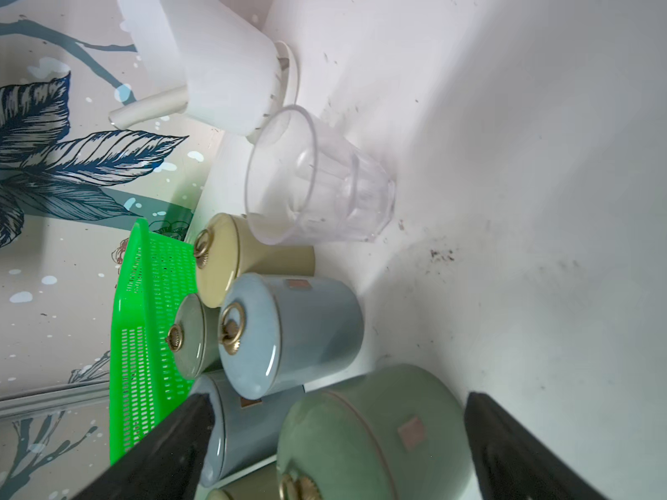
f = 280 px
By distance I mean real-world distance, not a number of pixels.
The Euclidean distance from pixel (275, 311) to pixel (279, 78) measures 259 mm.
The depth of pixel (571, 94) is 146 mm.
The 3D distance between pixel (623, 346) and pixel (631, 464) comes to 46 mm.
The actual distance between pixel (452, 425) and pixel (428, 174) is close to 148 mm.
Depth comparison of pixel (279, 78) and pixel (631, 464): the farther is pixel (279, 78).
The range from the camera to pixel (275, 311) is 178 mm.
